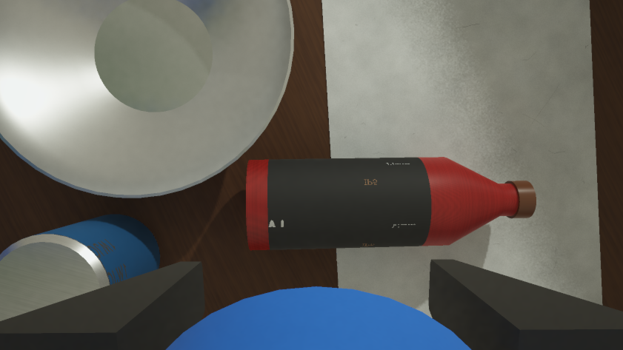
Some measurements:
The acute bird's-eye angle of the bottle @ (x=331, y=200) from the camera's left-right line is 1°.
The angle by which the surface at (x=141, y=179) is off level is 46°.
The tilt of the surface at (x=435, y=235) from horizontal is 42°.
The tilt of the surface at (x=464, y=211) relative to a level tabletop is 27°.
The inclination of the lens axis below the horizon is 86°.
